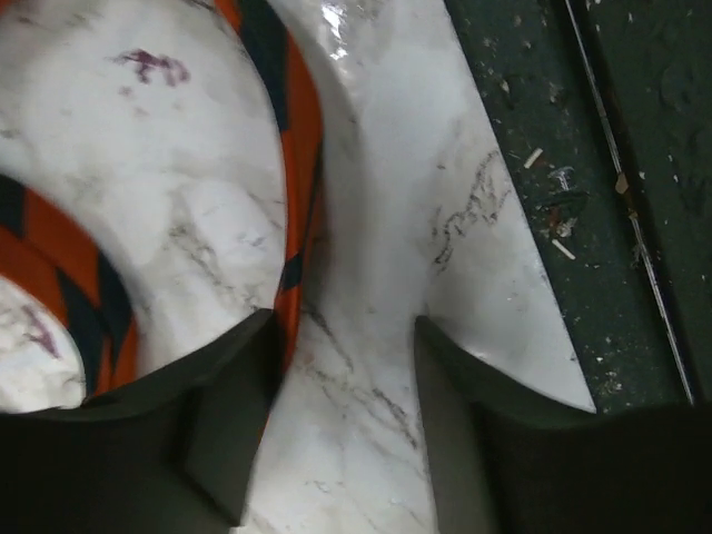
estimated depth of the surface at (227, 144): 14.6 cm.
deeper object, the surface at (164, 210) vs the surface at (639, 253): The surface at (164, 210).
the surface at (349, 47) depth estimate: 12.8 cm.
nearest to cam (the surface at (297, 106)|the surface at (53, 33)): The surface at (297, 106).
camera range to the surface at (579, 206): 12.9 cm.
